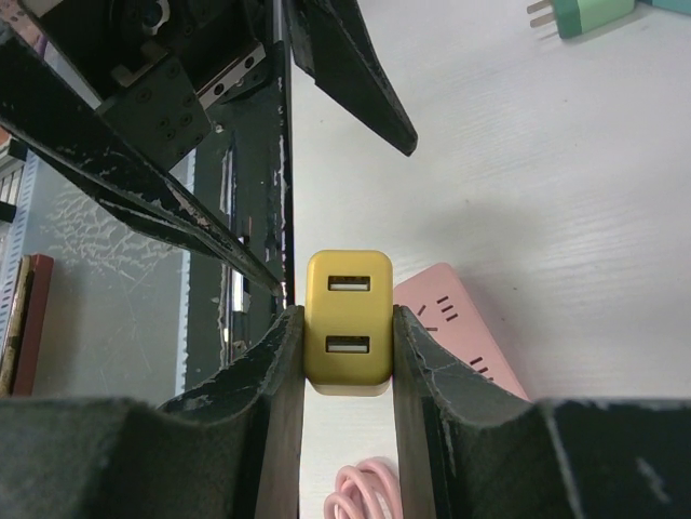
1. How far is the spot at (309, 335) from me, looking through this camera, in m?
approx. 0.132 meters
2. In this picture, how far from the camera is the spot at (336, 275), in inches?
approx. 5.4 inches
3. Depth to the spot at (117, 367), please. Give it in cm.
approx. 47.3 centimeters
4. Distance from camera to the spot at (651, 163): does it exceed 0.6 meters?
no
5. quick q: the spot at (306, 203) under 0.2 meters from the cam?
no
